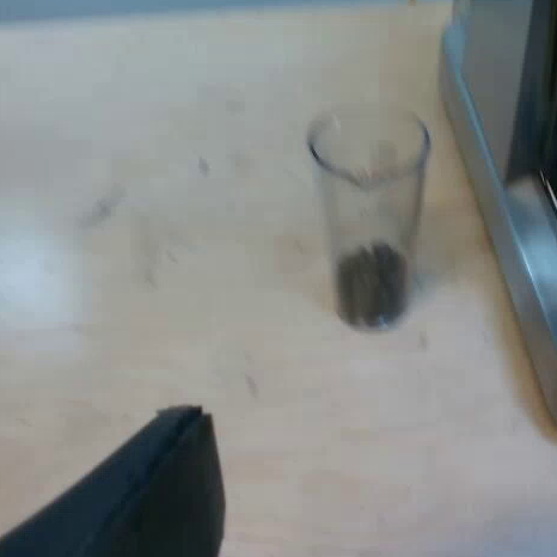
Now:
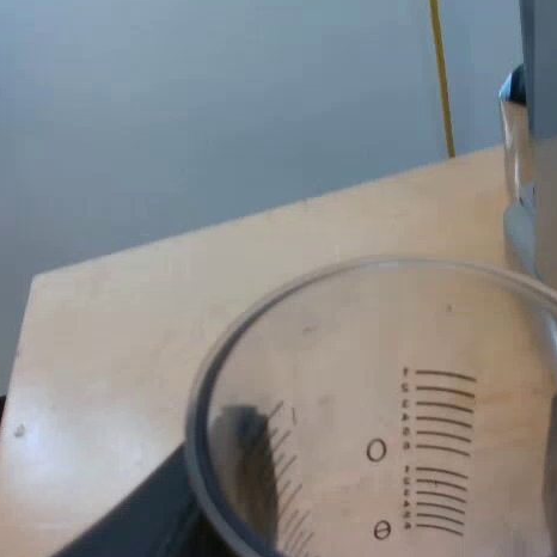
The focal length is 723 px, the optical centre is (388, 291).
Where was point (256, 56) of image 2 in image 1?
out of view
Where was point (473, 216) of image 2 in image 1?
[414, 47]
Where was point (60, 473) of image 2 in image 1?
out of view
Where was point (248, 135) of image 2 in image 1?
out of view
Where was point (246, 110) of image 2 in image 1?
out of view
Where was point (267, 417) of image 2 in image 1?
moved
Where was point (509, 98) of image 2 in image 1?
out of view
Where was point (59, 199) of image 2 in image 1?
out of view
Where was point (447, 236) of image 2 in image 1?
[387, 58]
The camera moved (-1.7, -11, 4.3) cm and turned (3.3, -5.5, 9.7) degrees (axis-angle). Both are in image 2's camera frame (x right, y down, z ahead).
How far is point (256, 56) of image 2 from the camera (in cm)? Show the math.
Same point in image 1: out of view, so can't triangulate
Depth ≈ 95.5 cm
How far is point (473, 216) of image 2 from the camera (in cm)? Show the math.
Same point in image 1: (414, 47)
Lens distortion: small
With the camera's turn undone = (414, 47) rotated by (-3.3, 5.5, -9.7) degrees = (445, 85)
Disparity in y = 85 - 216 = -131 px
Pixels from centre = 85 - 291 = -206 px
Depth = (focal length * move down - pixels from centre * move ahead) / disparity = (723 * (-11) - (-206) * 4.3) / (-131) = (-7953 - (-885.8)) / (-131) = -7067.2 / (-131) = 53.9 cm
